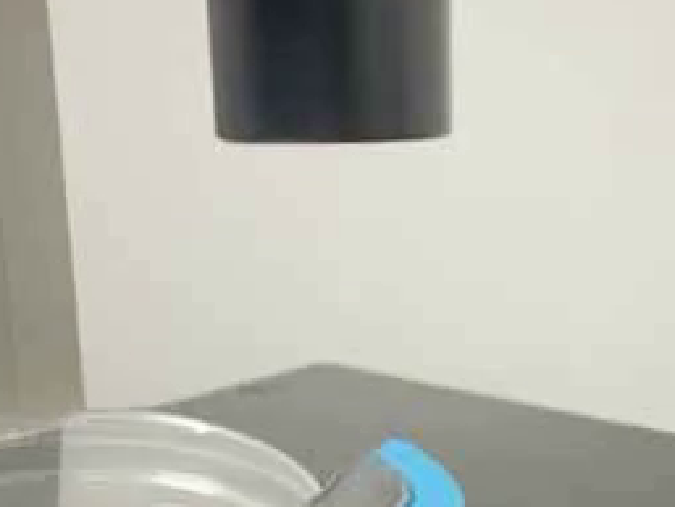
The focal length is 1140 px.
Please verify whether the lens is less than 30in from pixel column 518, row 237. Yes
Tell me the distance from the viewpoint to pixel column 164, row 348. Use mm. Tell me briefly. Seen from the camera, pixel column 164, row 348 lies at a depth of 568mm.
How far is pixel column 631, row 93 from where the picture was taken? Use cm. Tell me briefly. In camera coordinates, pixel column 631, row 93 has a depth of 40.2cm.
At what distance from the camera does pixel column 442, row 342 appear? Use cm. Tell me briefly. From where the picture was taken, pixel column 442, row 342 is about 46.6cm away.
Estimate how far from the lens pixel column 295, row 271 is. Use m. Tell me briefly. Pixel column 295, row 271 has a depth from the camera of 0.511m.
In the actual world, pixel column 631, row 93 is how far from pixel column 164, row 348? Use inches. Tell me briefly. Measured in 3D, the distance from pixel column 631, row 93 to pixel column 164, row 348 is 10.7in.
